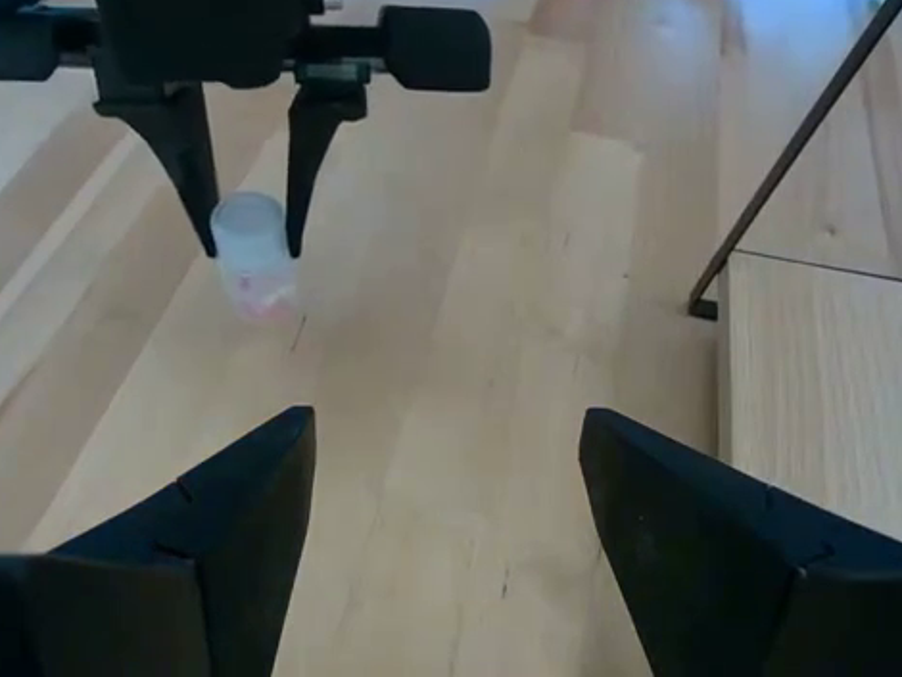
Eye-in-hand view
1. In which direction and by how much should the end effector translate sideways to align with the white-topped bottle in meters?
0.070 m left
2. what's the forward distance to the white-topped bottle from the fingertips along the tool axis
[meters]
Approx. 0.170 m
